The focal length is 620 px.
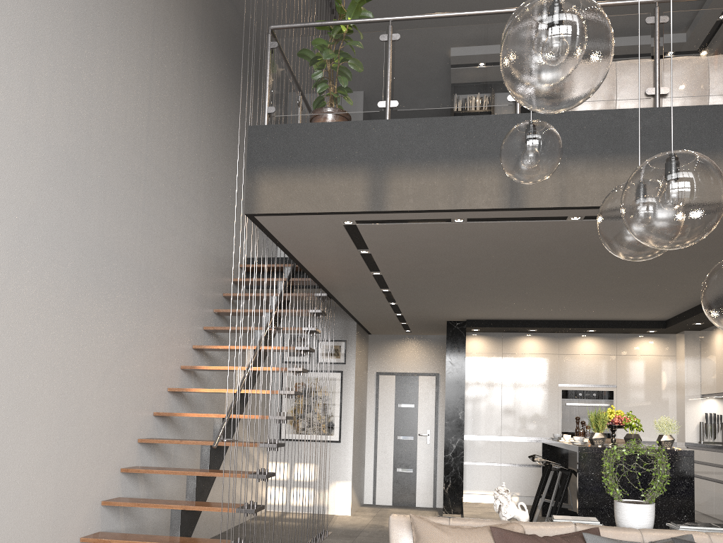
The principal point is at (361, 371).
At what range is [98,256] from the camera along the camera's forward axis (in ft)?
14.7

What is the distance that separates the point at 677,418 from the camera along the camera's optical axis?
314 inches

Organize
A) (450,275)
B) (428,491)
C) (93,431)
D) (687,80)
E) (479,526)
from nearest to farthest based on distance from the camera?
1. (479,526)
2. (687,80)
3. (93,431)
4. (450,275)
5. (428,491)

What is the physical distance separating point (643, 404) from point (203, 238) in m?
5.85

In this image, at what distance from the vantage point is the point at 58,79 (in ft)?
13.1

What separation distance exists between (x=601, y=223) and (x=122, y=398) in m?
4.02

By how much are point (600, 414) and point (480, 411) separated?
3180 mm

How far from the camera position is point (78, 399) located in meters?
4.27

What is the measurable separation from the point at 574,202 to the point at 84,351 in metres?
3.40

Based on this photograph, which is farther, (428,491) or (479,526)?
(428,491)

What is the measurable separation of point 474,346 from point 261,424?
3069 mm

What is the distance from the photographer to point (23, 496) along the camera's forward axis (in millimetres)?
3747

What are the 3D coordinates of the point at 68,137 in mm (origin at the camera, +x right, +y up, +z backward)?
(-1947, 1560, -4111)

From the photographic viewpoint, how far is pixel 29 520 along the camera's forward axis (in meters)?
3.80

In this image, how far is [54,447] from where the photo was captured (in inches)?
158

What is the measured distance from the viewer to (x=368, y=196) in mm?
3943

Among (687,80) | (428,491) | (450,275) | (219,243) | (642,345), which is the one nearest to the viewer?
(687,80)

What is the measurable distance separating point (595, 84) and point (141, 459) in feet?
15.4

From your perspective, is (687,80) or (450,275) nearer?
(687,80)

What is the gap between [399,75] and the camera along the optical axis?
13.3ft

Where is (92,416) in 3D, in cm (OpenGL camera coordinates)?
(-193, -32, -443)

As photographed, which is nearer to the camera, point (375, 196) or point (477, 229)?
point (375, 196)

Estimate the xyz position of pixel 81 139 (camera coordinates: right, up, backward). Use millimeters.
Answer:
(-1926, 1598, -4252)
